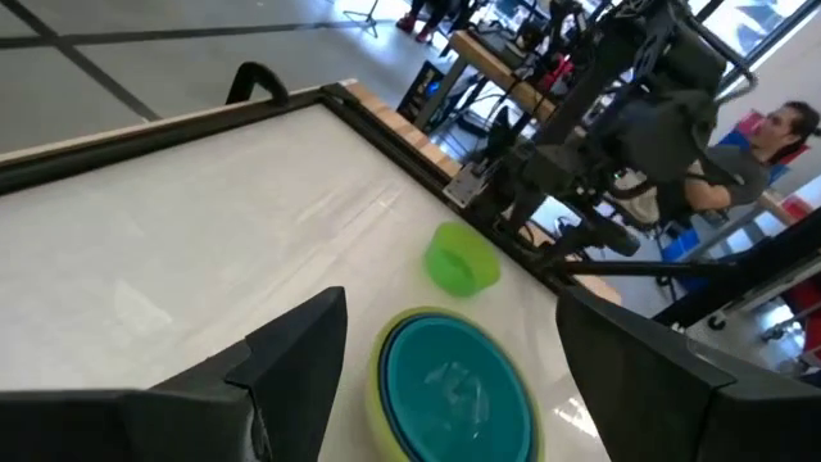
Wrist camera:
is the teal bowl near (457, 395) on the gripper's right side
Yes
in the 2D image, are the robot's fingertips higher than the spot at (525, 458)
Yes
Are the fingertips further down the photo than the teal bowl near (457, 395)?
No
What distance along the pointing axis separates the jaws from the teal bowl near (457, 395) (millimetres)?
229
